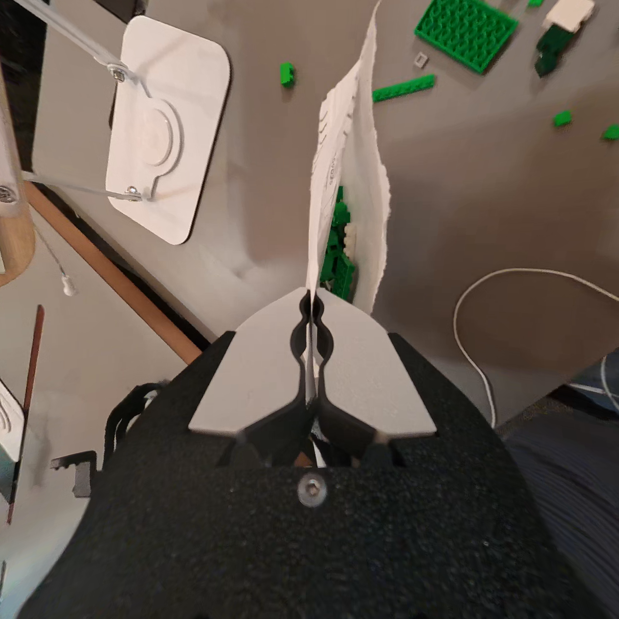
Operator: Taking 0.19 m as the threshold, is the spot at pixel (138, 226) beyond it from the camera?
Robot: Yes.
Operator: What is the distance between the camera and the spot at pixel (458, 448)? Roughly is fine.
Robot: Around 6 cm.
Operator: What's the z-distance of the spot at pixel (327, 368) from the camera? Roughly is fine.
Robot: Around 8 cm.
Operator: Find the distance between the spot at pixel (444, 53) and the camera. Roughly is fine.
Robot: Around 21 cm.
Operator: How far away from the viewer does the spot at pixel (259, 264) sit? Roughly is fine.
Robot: Around 31 cm.
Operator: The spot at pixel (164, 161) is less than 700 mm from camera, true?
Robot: Yes.
